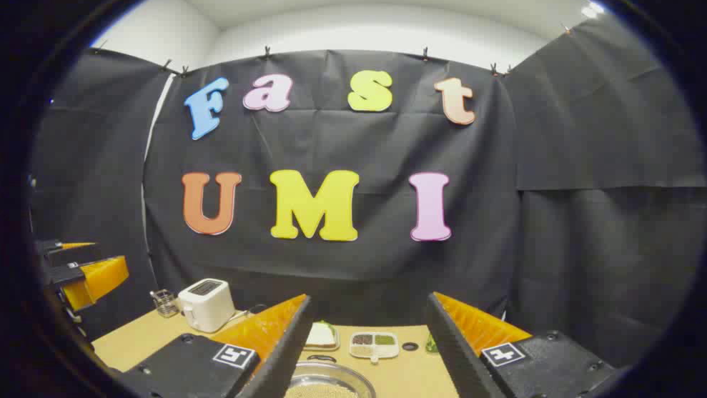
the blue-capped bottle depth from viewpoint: No blue-capped bottle in view
the spot at pixel 412,353/the spot at pixel 323,159 farther from lens: The spot at pixel 323,159
